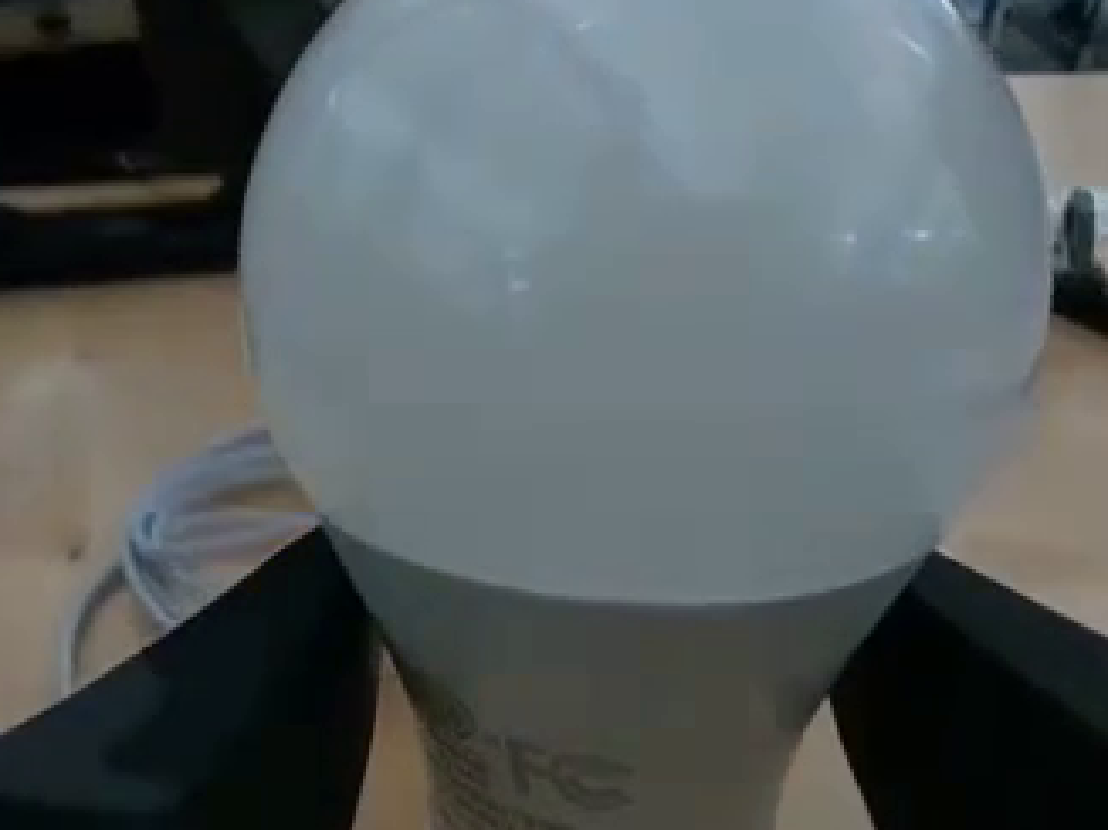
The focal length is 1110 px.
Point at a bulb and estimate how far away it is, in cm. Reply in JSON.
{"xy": [648, 262], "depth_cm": 6.4}
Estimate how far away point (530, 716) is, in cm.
7.7
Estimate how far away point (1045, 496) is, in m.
0.390
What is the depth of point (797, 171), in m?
0.065
